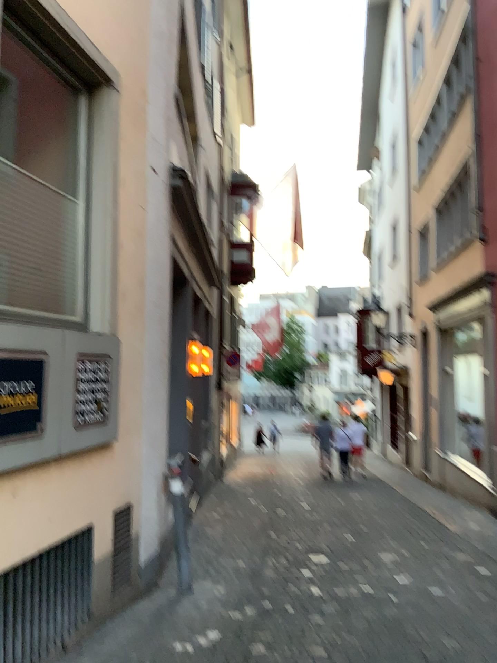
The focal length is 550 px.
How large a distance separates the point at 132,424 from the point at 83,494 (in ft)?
2.56

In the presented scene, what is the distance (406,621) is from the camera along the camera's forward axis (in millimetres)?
3844

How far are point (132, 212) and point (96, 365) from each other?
1.31m

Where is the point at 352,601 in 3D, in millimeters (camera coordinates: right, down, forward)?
(796, 2104, 4195)

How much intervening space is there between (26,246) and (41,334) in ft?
1.77

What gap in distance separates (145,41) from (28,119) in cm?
115

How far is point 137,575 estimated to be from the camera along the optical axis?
13.4 feet

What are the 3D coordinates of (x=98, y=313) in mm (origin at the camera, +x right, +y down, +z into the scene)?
(-989, -72, 3656)

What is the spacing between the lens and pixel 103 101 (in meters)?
3.83

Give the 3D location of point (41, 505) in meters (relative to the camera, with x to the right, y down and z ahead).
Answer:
(-1.10, 0.96, 2.93)

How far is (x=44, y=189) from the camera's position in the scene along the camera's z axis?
330 cm

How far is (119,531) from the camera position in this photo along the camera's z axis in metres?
3.84

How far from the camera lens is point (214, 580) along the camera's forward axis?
457cm

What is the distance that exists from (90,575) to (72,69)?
3.24m

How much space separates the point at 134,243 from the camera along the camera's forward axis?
164 inches

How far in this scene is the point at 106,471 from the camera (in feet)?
11.8

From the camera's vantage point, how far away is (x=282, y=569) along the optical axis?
15.8 feet
